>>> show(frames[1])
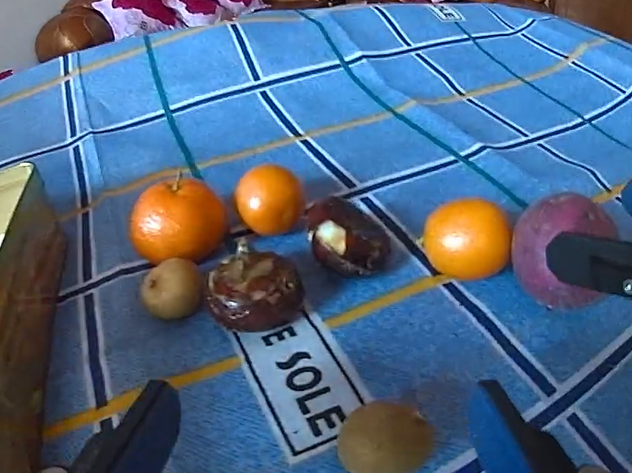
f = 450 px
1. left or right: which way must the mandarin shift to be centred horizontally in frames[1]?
Right
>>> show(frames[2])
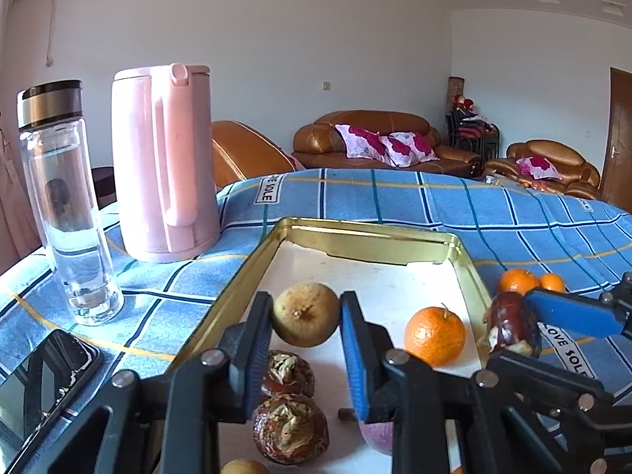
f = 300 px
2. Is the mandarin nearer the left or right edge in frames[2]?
Right
